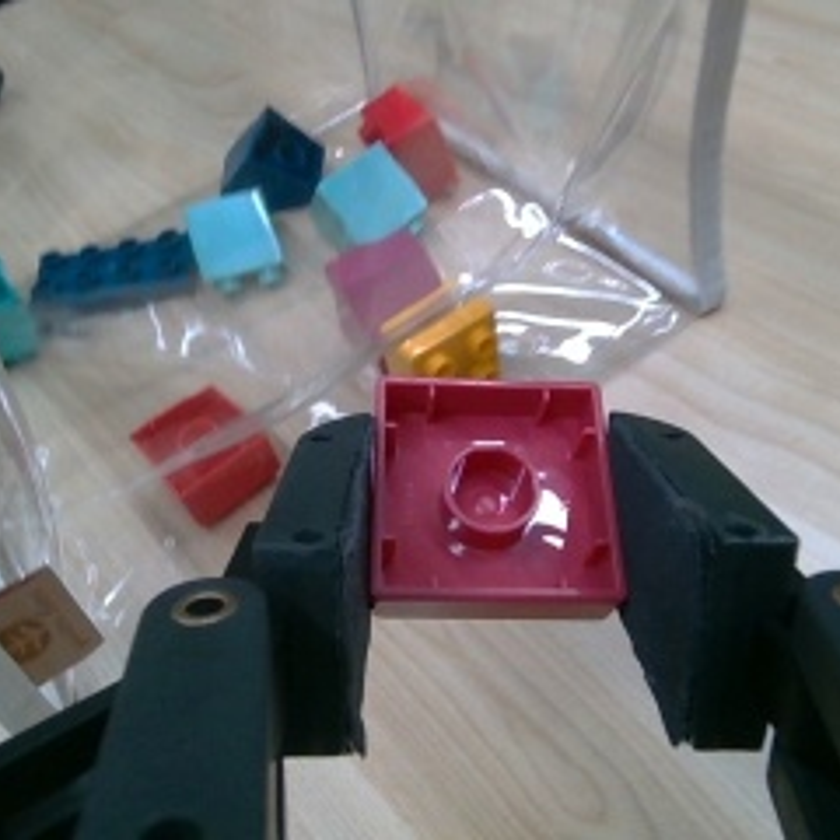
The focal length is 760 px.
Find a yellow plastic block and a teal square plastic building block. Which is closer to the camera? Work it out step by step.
Yellow plastic block: at (456, 344), depth ≈ 23.0 cm
Teal square plastic building block: at (369, 201), depth ≈ 28.2 cm
Comparison: 23.0 < 28.2
Closer to the camera: yellow plastic block
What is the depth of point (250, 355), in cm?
27.6
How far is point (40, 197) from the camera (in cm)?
35.4
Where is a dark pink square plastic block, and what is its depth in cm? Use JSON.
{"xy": [495, 519], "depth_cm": 10.1}
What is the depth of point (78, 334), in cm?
29.4
